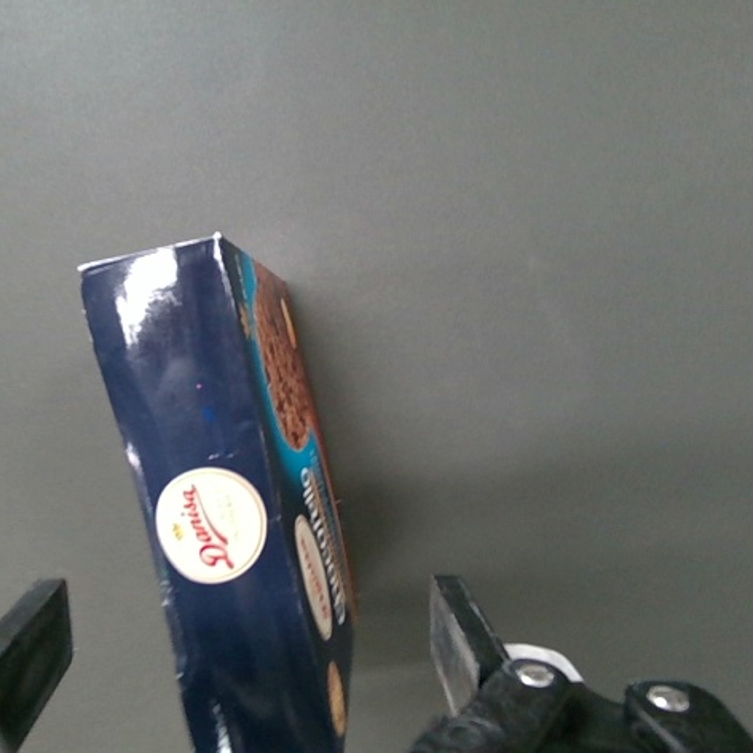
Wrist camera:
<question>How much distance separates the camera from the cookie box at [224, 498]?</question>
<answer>6.3in.</answer>
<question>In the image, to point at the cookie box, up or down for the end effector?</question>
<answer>Up.</answer>
